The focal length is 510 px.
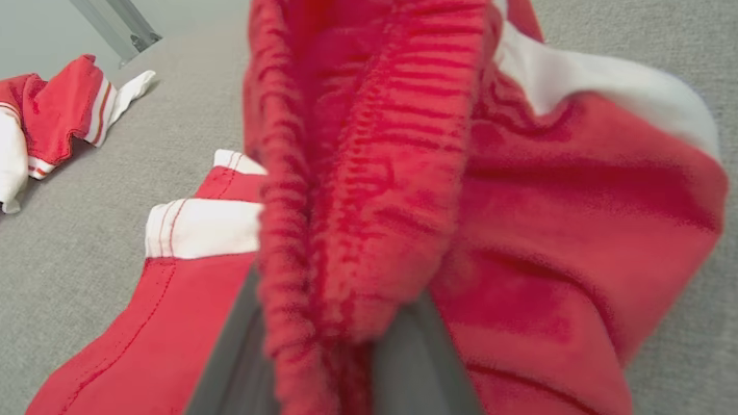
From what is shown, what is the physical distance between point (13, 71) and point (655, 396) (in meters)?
0.973

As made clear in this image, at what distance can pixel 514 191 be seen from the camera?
119 millimetres

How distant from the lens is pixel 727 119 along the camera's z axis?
17.0 centimetres

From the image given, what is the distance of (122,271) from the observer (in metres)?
0.262

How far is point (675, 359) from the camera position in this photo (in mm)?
137

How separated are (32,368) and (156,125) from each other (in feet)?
0.587

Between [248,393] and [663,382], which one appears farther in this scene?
[663,382]

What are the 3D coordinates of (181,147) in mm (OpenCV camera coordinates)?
(-120, -38, 317)

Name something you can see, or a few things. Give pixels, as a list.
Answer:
- red elastic waistband (358, 186)

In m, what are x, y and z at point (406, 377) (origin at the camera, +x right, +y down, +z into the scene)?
(0.004, 0.020, 0.066)

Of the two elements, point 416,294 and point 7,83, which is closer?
point 416,294

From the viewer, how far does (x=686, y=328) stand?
140mm

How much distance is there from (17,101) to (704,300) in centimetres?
51.2

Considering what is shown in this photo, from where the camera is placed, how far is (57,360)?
24.5 centimetres

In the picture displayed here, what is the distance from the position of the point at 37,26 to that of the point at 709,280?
3.291ft

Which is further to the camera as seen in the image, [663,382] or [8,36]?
[8,36]

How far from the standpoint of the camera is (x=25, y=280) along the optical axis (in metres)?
0.306

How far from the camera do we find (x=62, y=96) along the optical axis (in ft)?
1.363
